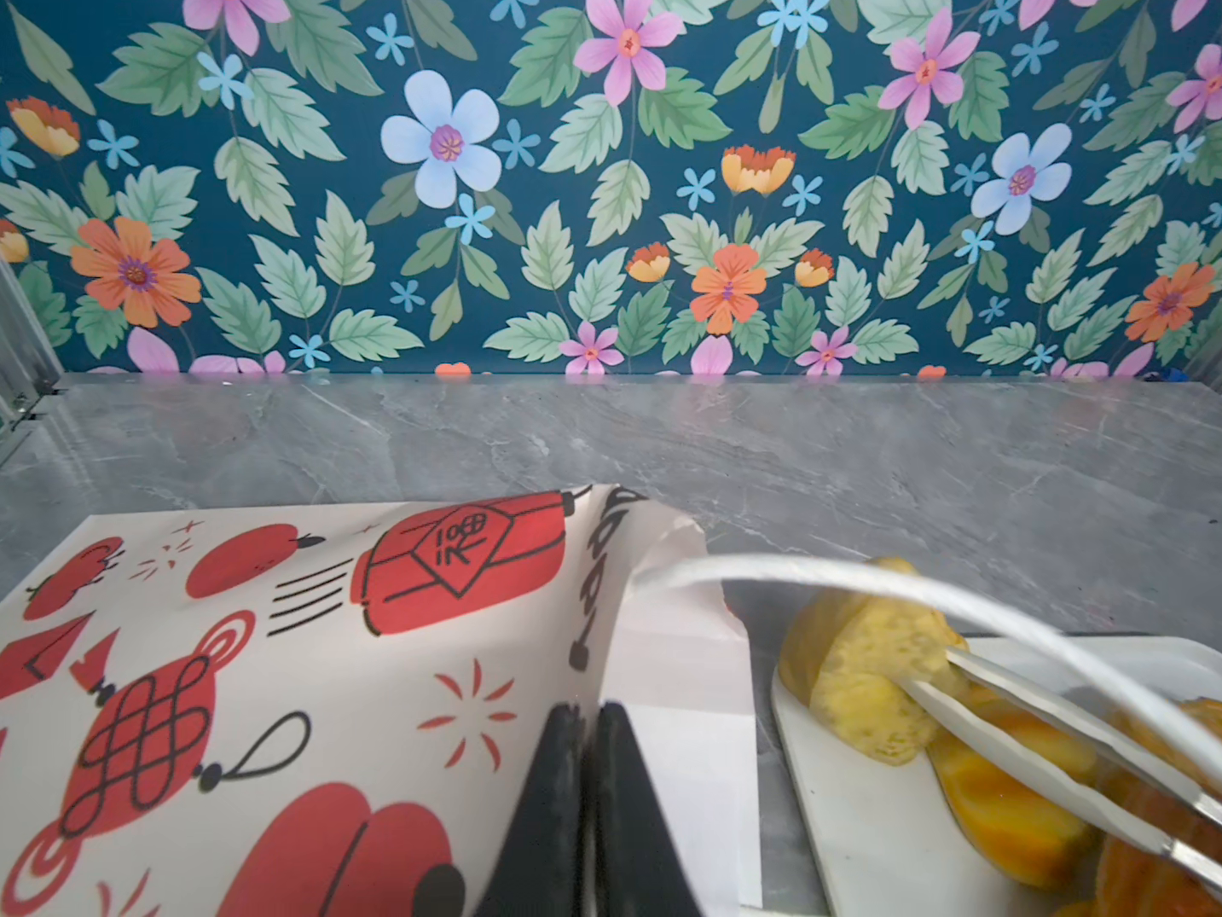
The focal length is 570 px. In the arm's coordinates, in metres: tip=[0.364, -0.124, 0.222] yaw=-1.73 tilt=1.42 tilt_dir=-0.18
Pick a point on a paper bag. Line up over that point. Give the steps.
Paper bag: at (248, 647)
Spot straight below the gripper: below the picture
Offset right in the picture ≈ -0.087 m
Offset up in the picture ≈ 0.047 m
Picture right, in the arm's axes = (cos(yaw), sin(yaw)) = (cos(-1.73), sin(-1.73)) = (-0.159, -0.987)
Picture up, in the arm's axes = (-sin(yaw), cos(yaw)) = (0.987, -0.159)
Move = offset right × picture right + offset up × picture up = -0.087 × (-0.159, -0.987) + 0.047 × (0.987, -0.159) = (0.060, 0.078) m
New position = tip + move = (0.364, -0.124) + (0.060, 0.078) = (0.424, -0.046) m
Distance to move = √(0.060² + 0.078²) = 0.098 m
Lined up before the move (within 0.02 m)? 0.098 ≥ 0.02, so no
